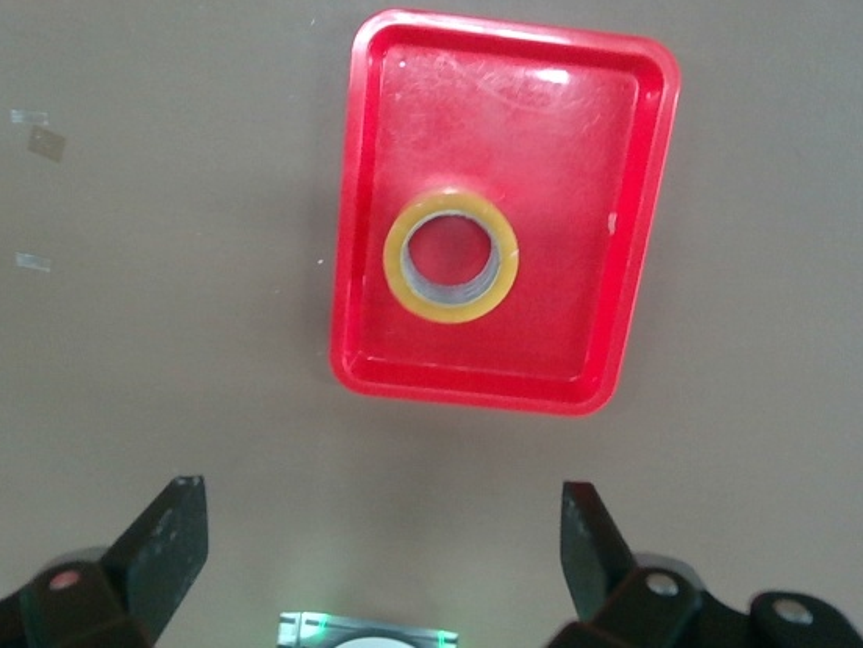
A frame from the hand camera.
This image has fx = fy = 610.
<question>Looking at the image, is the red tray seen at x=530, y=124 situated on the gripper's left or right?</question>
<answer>right</answer>
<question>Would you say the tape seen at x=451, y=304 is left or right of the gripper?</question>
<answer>right</answer>
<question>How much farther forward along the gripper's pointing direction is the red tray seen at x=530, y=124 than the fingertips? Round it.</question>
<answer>approximately 37 cm</answer>
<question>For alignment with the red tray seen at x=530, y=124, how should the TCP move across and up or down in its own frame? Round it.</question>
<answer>right 10 cm, up 15 cm</answer>
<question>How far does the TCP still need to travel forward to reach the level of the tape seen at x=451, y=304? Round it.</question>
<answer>approximately 35 cm</answer>
